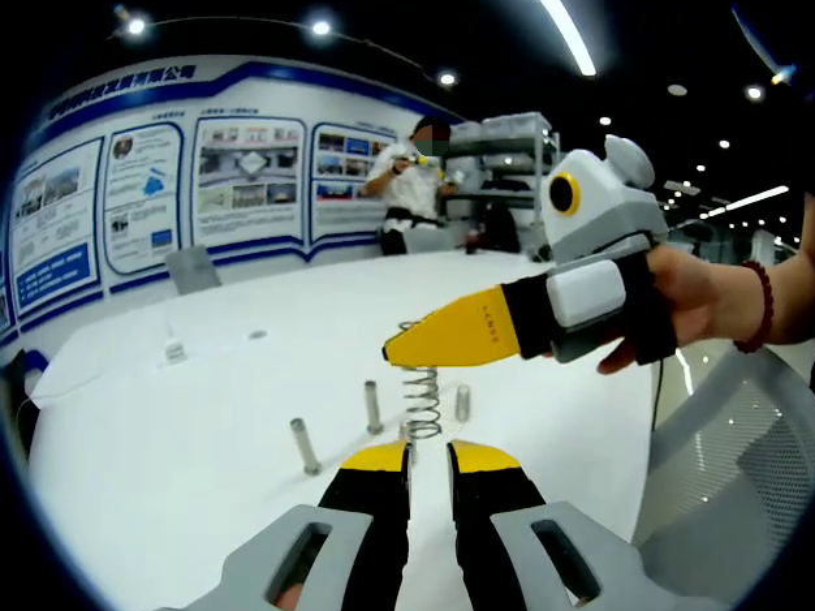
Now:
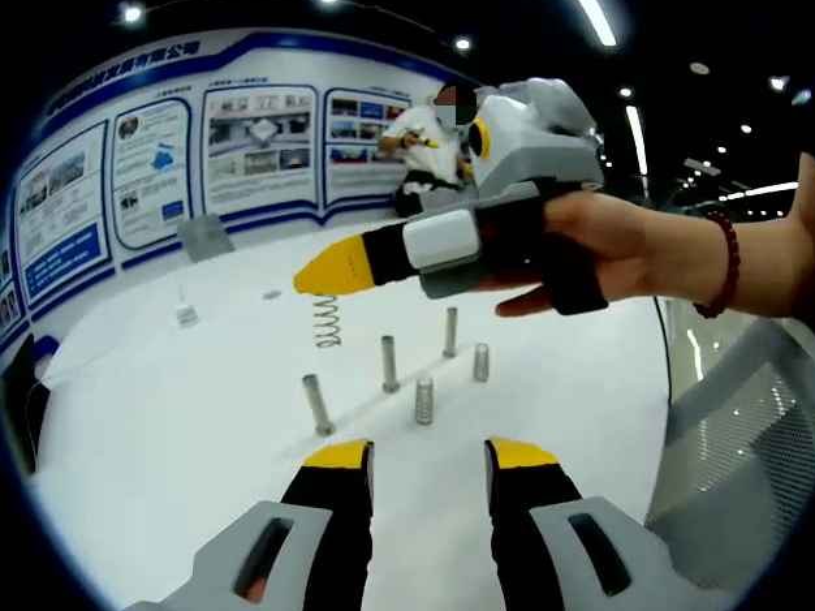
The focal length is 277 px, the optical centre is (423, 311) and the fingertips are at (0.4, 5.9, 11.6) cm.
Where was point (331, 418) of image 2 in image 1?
[318, 459]
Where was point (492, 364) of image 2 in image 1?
[473, 404]
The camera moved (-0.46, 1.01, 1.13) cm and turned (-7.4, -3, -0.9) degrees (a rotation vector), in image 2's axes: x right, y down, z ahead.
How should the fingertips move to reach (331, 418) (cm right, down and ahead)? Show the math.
Match in image 1: (318, 459)
Lens distortion: too large to triangulate
Depth: about 22.0 cm
Right of the camera: about -8.1 cm
Down from the camera: about 9.4 cm
From the fingertips = (right, down, depth) - fingertips = (-8.1, 9.4, 22.0) - (0.4, 5.9, 11.6) = (-8.5, 3.5, 10.4) cm
Between the fingers? no
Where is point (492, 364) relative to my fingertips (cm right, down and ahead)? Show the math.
Match in image 1: (473, 404)
Lens distortion: small
Corrected for the turn = (473, 404) rotated by (7.4, 3, 0.9) degrees = (485, 367)
Shift in x = 485 - 492 = -7 px, too small to triangulate
Depth: about 30.0 cm
Right of the camera: about 7.8 cm
Down from the camera: about 5.9 cm
From the fingertips = (right, down, depth) - fingertips = (7.8, 5.9, 30.0) - (0.4, 5.9, 11.6) = (7.4, 0.0, 18.4) cm
Between the fingers? no
